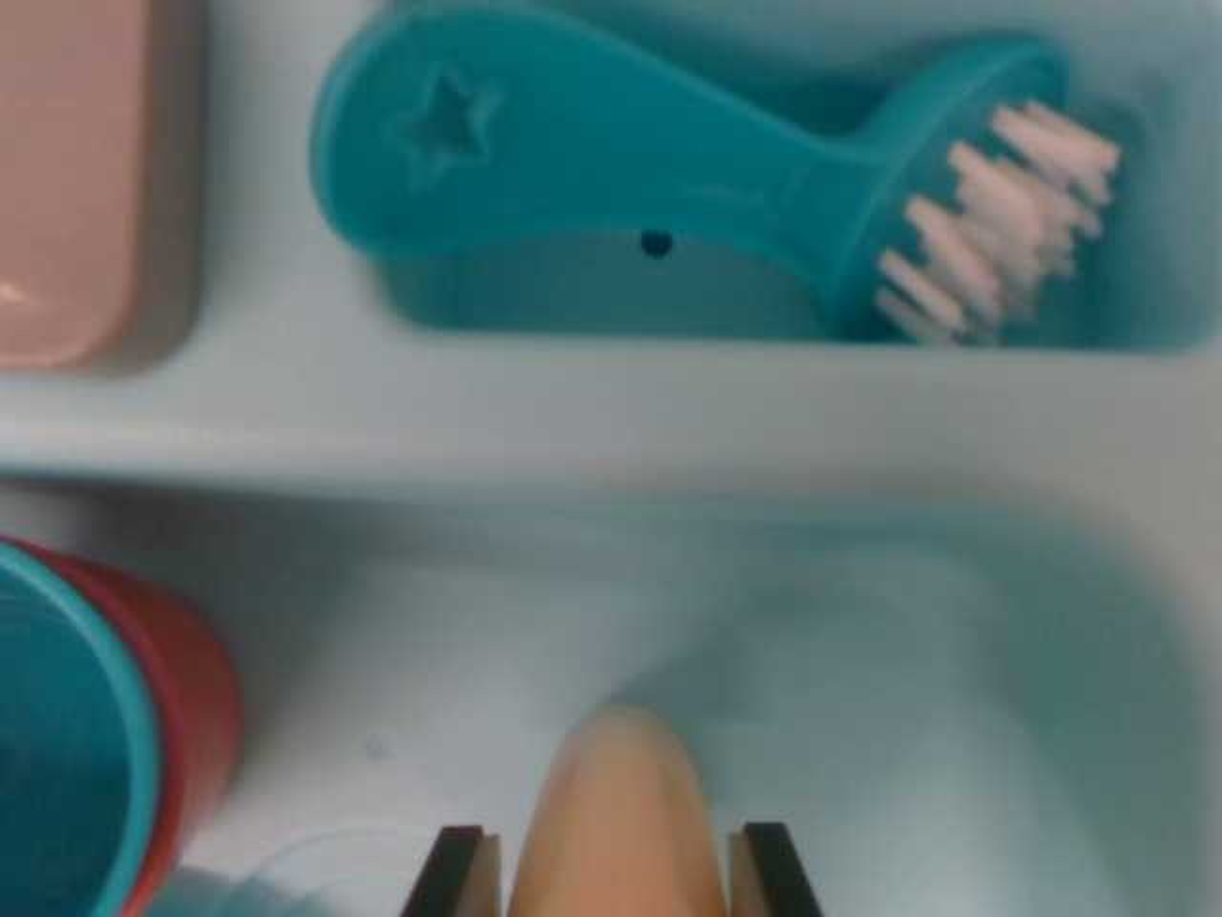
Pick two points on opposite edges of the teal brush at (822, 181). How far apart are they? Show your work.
Actual size ≈ 9.2 cm
Edges: (314, 148), (1108, 201)
Apparent size = √((1108 - 314)² + (201 - 148)²) = 796 px
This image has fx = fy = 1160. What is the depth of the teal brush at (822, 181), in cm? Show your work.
Distance = focal length × actual size / apparent size = 1160 × 9.2 / 796 = 13.4 cm
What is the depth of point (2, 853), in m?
0.16
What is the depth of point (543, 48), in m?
0.12
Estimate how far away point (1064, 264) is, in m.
0.15
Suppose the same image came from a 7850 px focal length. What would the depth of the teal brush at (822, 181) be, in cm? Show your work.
Distance = focal length × actual size / apparent size = 7850 × 9.2 / 796 = 90.7 cm
